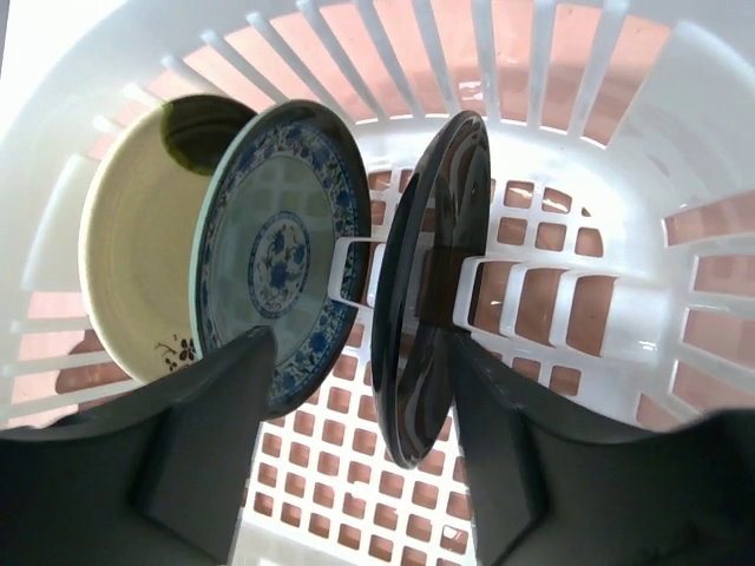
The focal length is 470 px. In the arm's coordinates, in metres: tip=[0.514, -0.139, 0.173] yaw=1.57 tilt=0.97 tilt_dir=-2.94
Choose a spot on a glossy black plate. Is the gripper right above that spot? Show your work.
Glossy black plate: pixel (407, 376)
Spot straight below the gripper: (432, 326)
Error right in the picture ≈ 0.011 m, after correcting for the viewing angle (in raw pixels, the point is left of the landing spot)
Error up in the picture ≈ -0.015 m
Picture right, in the arm's axes = (cos(yaw), sin(yaw)) = (cos(1.57), sin(1.57)) = (0.001, 1.000)
Picture up, in the arm's axes = (-sin(yaw), cos(yaw)) = (-1.000, 0.001)
Move = error right × picture right + error up × picture up = 0.011 × (0.001, 1.000) + (-0.015) × (-1.000, 0.001) = (0.015, 0.011) m
Target = tip + move = (0.514, -0.139) + (0.015, 0.011) = (0.529, -0.128) m
Distance to move = √(0.015² + 0.011²) = 0.019 m
Lined up (within 0.02 m)? 0.019 < 0.02, so yes
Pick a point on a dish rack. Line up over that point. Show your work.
Dish rack: pixel (615, 103)
Spot straight below the gripper: (432, 326)
Error right in the picture ≈ 0.090 m
Error up in the picture ≈ 0.096 m
Picture right, in the arm's axes = (cos(yaw), sin(yaw)) = (cos(1.57), sin(1.57)) = (0.001, 1.000)
Picture up, in the arm's axes = (-sin(yaw), cos(yaw)) = (-1.000, 0.001)
Move = error right × picture right + error up × picture up = 0.090 × (0.001, 1.000) + 0.096 × (-1.000, 0.001) = (-0.096, 0.090) m
Target = tip + move = (0.514, -0.139) + (-0.096, 0.090) = (0.418, -0.049) m
Distance to move = √((-0.096)² + 0.090²) = 0.132 m
Lined up to begin with (within 0.02 m)? 0.132 ≥ 0.02, so no
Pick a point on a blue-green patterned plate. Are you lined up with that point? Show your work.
Blue-green patterned plate: pixel (289, 193)
Spot straight below the gripper: (432, 326)
Error right in the picture ≈ -0.056 m
Error up in the picture ≈ 0.065 m
Picture right, in the arm's axes = (cos(yaw), sin(yaw)) = (cos(1.57), sin(1.57)) = (0.001, 1.000)
Picture up, in the arm's axes = (-sin(yaw), cos(yaw)) = (-1.000, 0.001)
Move = error right × picture right + error up × picture up = -0.056 × (0.001, 1.000) + 0.065 × (-1.000, 0.001) = (-0.065, -0.056) m
Target = tip + move = (0.514, -0.139) + (-0.065, -0.056) = (0.449, -0.195) m
Distance to move = √((-0.065)² + (-0.056)²) = 0.086 m
Lined up (within 0.02 m)? 0.086 ≥ 0.02, so no
